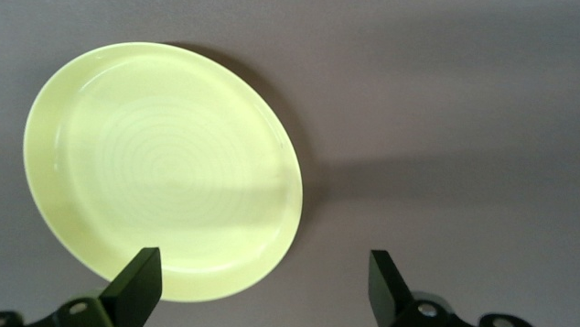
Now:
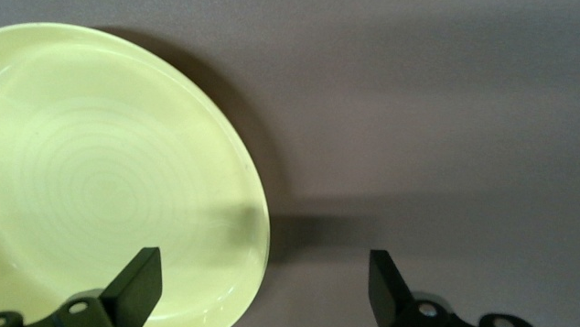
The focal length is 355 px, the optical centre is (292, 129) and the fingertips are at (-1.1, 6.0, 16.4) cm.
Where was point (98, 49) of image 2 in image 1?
[166, 58]
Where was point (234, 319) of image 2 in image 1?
[271, 267]
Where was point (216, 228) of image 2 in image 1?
[257, 195]
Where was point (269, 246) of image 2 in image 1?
[302, 206]
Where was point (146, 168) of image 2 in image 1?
[202, 150]
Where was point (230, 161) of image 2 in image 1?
[270, 141]
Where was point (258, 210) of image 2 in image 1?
[292, 179]
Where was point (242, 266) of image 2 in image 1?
[279, 224]
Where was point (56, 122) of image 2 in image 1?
[131, 116]
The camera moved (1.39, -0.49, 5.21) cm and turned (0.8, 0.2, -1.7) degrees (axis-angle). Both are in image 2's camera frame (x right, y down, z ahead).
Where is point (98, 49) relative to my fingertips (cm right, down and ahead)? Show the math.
Same point in image 1: (166, 58)
Lens distortion: small
Without the rotation = (166, 58) rotated by (-0.8, -0.2, 1.7) degrees = (167, 59)
Parallax in x = 167 - 98 = 69 px
Pixels from centre = 167 - 292 = -125 px
Depth = (focal length * move right - pixels from centre * move ahead) / parallax = (355 * 1.39 - (-125) * 5.21) / 69 = (493.45 - (-651.25)) / 69 = 1144.7 / 69 = 16.6 cm
Right of the camera = (x - centre x) * depth / focal length = (98 - 292) * 16.6 / 355 = -9.1 cm
Down from the camera = (y - centre y) * depth / focal length = (49 - 129) * 16.6 / 355 = -3.7 cm
Offset = (right, down, depth) - fingertips = (-9.1, -3.7, 16.6) - (-1.1, 6.0, 16.4) = (-8.0, -9.7, 0.2) cm
Is that point where the fingertips would close? no
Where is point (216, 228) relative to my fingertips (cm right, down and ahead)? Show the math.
Same point in image 1: (257, 195)
Lens distortion: small
Without the rotation = (257, 195) rotated by (-0.8, -0.2, 1.7) degrees = (254, 199)
Parallax in x = 254 - 216 = 38 px
Pixels from centre = 254 - 292 = -38 px
Depth = (focal length * move right - pixels from centre * move ahead) / parallax = (355 * 1.39 - (-38) * 5.21) / 38 = (493.45 - (-197.98)) / 38 = 691.43 / 38 = 18.2 cm
Right of the camera = (x - centre x) * depth / focal length = (216 - 292) * 18.2 / 355 = -3.9 cm
Down from the camera = (y - centre y) * depth / focal length = (228 - 129) * 18.2 / 355 = 5.1 cm
Offset = (right, down, depth) - fingertips = (-3.9, 5.1, 18.2) - (-1.1, 6.0, 16.4) = (-2.8, -0.9, 1.8) cm
Is that point where the fingertips would close? no
